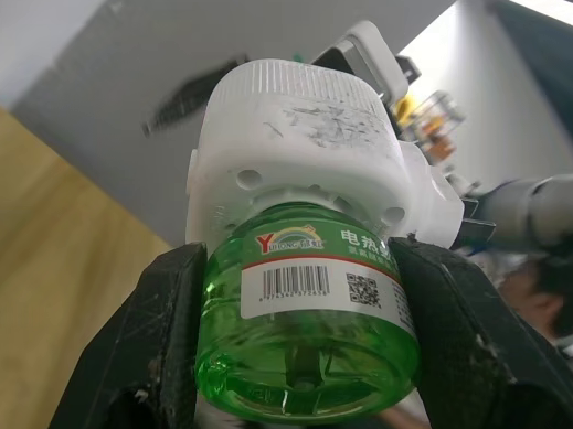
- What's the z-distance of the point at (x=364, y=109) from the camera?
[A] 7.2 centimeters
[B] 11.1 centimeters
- [B] 11.1 centimeters
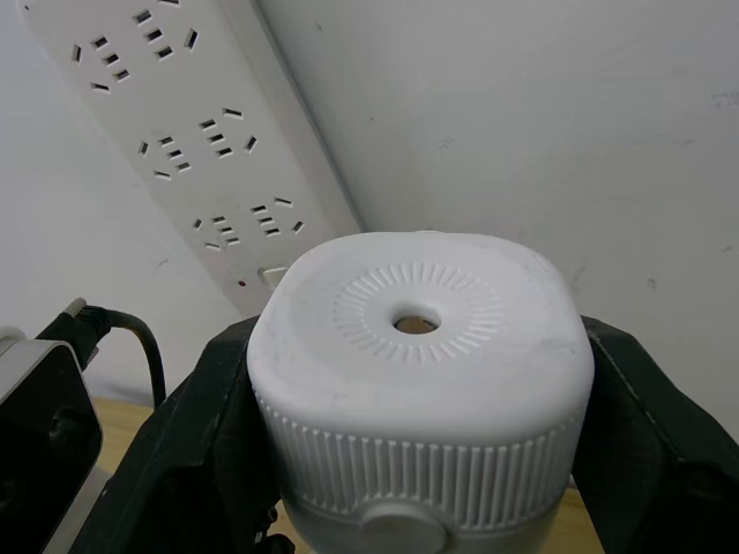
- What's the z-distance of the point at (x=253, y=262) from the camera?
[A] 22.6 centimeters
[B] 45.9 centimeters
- [A] 22.6 centimeters
